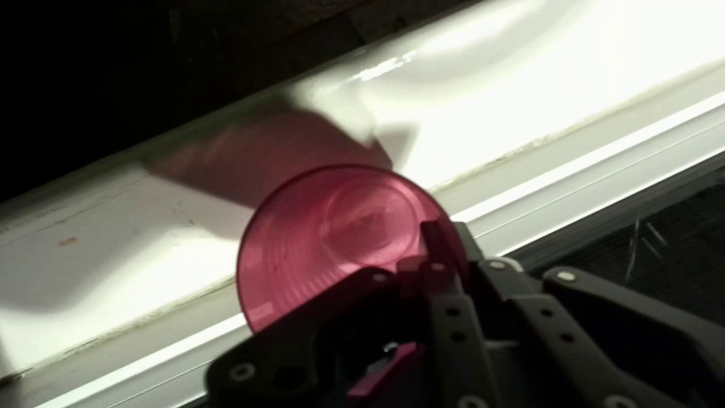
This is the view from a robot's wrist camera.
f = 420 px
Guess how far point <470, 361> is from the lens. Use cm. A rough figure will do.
8
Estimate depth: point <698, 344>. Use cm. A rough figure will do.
9
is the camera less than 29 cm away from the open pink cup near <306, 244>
yes
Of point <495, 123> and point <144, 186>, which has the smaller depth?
point <144, 186>
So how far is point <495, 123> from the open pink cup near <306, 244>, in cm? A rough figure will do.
12
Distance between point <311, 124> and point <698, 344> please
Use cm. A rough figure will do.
15
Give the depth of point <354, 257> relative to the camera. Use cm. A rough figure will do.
19
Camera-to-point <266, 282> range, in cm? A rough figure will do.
17
